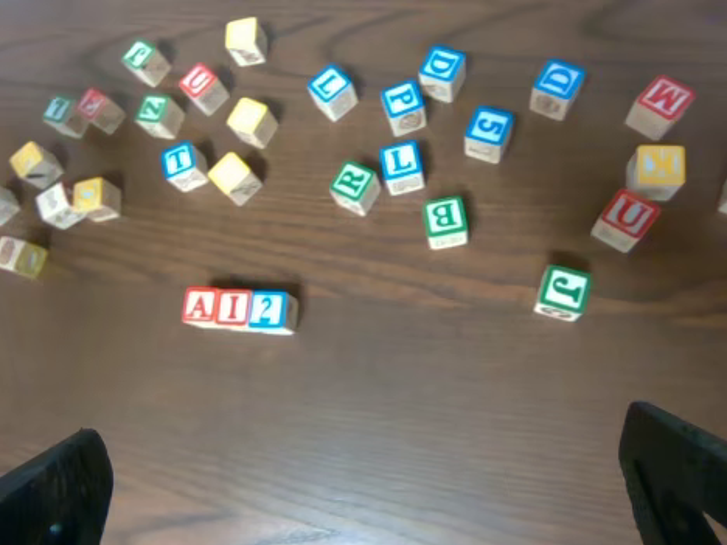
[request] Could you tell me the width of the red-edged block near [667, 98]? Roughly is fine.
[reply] 3 centimetres.
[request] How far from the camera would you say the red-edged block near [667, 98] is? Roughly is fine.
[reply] 37 centimetres.
